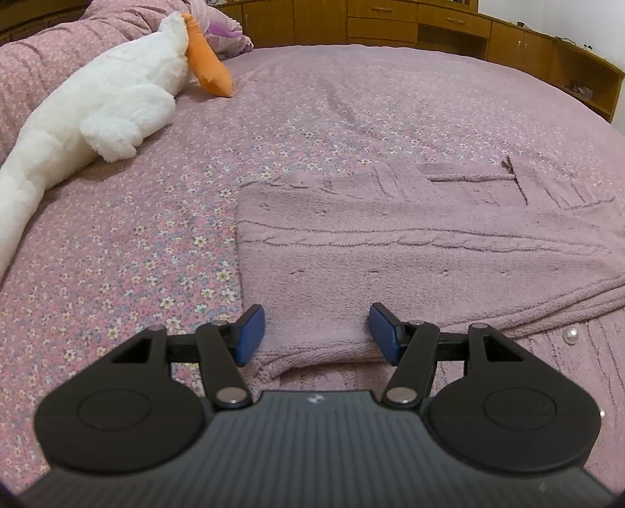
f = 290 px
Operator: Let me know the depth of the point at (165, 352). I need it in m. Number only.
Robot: 0.075
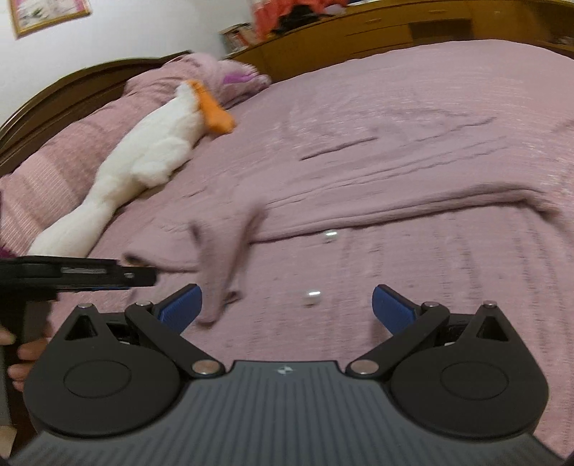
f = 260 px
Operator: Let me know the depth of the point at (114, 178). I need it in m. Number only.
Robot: 0.619
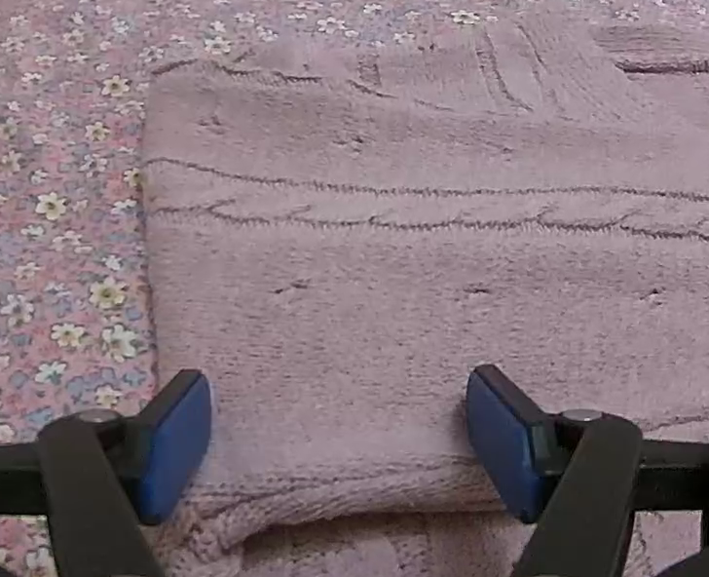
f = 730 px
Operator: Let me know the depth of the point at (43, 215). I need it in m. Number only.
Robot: 0.228
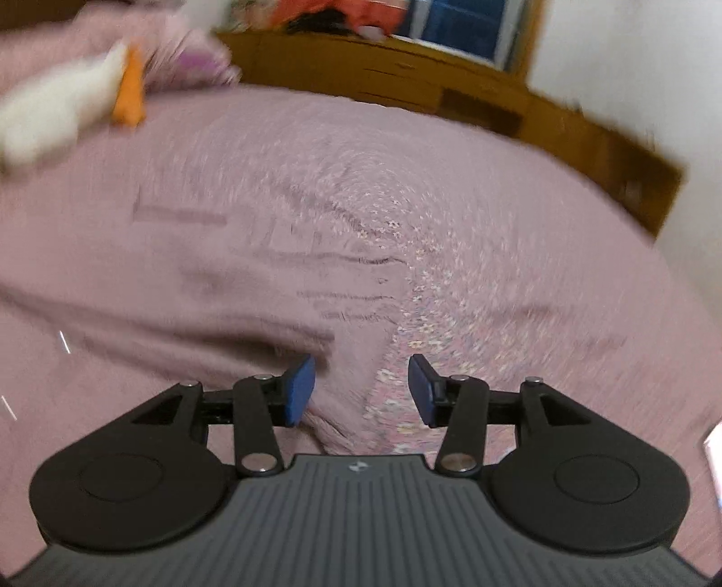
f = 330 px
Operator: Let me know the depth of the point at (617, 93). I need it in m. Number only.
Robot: 1.880
